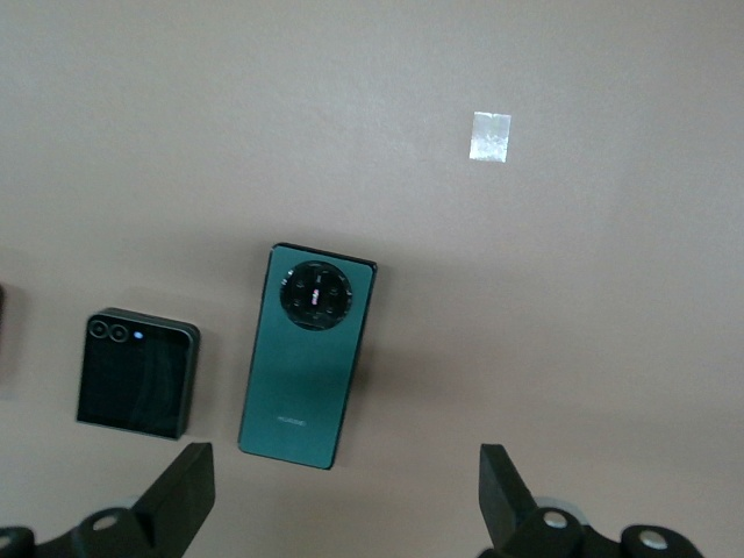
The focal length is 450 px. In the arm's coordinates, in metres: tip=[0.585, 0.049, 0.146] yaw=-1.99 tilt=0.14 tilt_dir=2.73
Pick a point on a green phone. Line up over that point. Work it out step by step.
Green phone: pixel (316, 290)
Going straight down, the gripper lands at: (359, 329)
Error right in the image ~ -0.028 m
Error up in the image ~ 0.028 m
Image right, in the arm's axes = (cos(yaw), sin(yaw)) = (cos(-1.99), sin(-1.99)) = (-0.407, -0.913)
Image up, in the arm's axes = (-sin(yaw), cos(yaw)) = (0.913, -0.407)
Move = error right * image right + error up * image up = -0.028 * (-0.407, -0.913) + 0.028 * (0.913, -0.407) = (0.037, 0.014) m
Target = tip + move = (0.585, 0.049) + (0.037, 0.014) = (0.622, 0.063) m
Length of the move = sqrt(0.037**2 + 0.014**2) = 0.040 m
Lined up before the move (within 0.02 m)? 0.040 >= 0.02, so no
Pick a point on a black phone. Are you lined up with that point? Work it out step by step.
Black phone: pixel (141, 355)
Going straight down, the gripper lands at: (359, 329)
Error right in the image ~ -0.148 m
Error up in the image ~ -0.014 m
Image right, in the arm's axes = (cos(yaw), sin(yaw)) = (cos(-1.99), sin(-1.99)) = (-0.407, -0.913)
Image up, in the arm's axes = (-sin(yaw), cos(yaw)) = (0.913, -0.407)
Move = error right * image right + error up * image up = -0.148 * (-0.407, -0.913) + (-0.014) * (0.913, -0.407) = (0.047, 0.141) m
Target = tip + move = (0.585, 0.049) + (0.047, 0.141) = (0.632, 0.190) m
Length of the move = sqrt(0.047**2 + 0.141**2) = 0.149 m
Lined up (within 0.02 m)? 0.149 >= 0.02, so no
